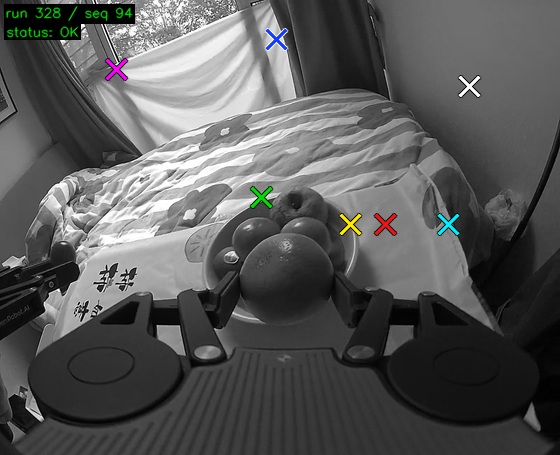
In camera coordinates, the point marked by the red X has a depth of 33.7 centimeters.
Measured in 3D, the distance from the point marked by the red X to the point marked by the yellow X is 6.3 centimeters.
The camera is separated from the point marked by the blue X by 129.2 centimeters.
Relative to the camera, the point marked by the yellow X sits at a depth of 31.2 centimeters.
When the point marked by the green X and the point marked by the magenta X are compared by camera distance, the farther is the point marked by the magenta X.
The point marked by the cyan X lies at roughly 25.6 centimeters from the camera.
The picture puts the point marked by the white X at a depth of 61.4 centimeters.
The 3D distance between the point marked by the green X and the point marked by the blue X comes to 112.6 centimeters.
